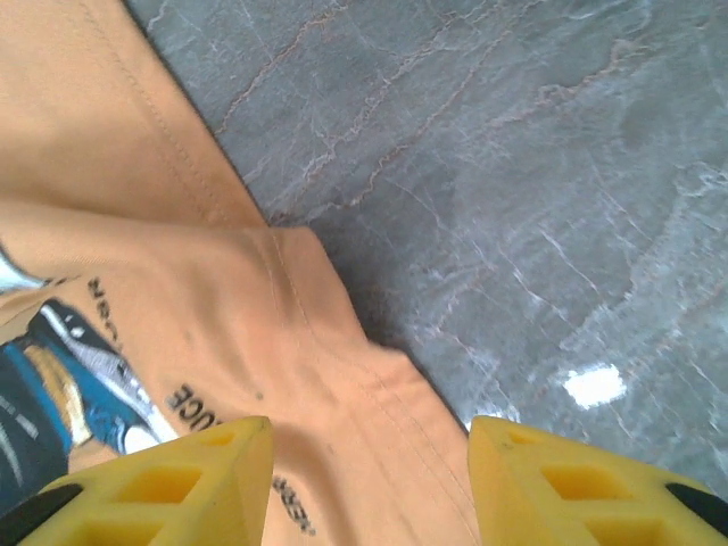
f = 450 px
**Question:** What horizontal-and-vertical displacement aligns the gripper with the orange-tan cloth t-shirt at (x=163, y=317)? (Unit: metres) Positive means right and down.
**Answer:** -0.058, -0.005

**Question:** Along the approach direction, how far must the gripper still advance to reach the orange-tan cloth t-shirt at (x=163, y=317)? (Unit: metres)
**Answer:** 0.038

